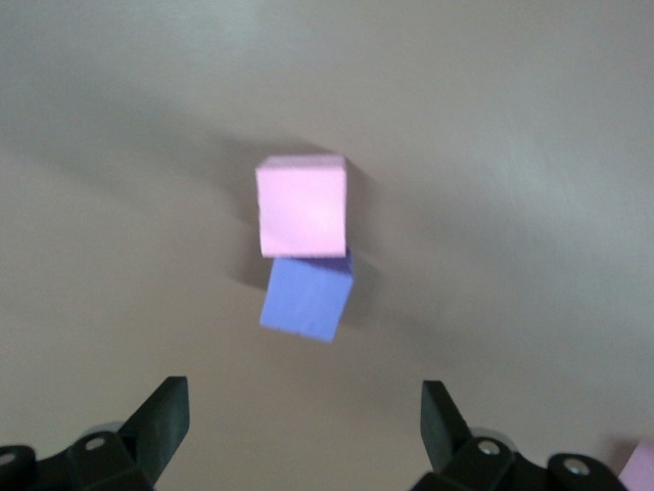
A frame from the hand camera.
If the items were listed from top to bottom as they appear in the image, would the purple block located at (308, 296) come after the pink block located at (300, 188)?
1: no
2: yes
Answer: 2: yes
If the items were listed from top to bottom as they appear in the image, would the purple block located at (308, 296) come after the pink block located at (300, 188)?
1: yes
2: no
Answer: 1: yes
